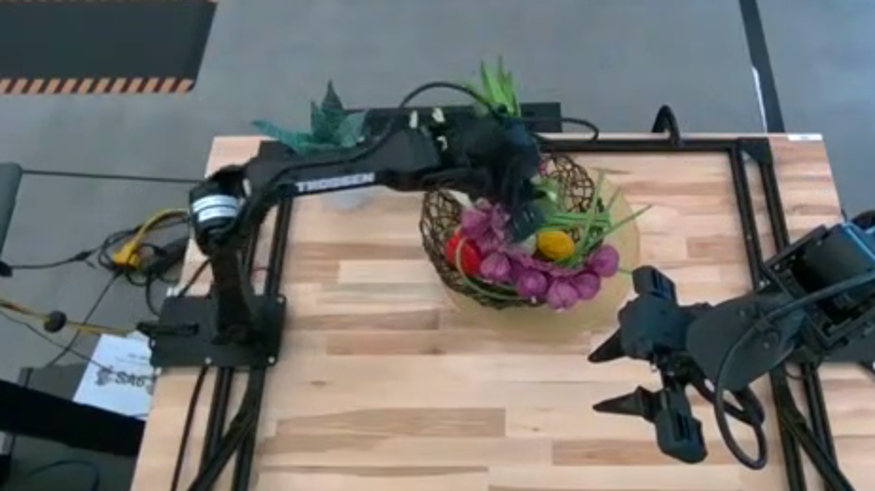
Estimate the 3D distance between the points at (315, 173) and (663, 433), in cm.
46.8
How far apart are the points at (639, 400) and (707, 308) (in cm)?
10.0
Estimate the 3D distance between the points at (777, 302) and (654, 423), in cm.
15.4
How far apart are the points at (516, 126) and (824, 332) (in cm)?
45.5
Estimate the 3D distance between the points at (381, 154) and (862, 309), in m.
0.527
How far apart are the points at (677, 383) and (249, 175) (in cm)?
50.8
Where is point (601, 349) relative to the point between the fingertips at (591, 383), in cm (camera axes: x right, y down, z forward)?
1.0, -3.4, 0.2
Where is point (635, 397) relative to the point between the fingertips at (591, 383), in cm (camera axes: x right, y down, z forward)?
3.1, -0.3, -6.0
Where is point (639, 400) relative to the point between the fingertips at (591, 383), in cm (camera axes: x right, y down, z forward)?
3.1, -0.3, -7.2
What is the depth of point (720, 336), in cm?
43.2
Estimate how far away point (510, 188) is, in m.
0.866
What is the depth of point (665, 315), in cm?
50.4
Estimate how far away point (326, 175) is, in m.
0.701
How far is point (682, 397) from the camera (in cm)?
52.3
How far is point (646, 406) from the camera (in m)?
0.519
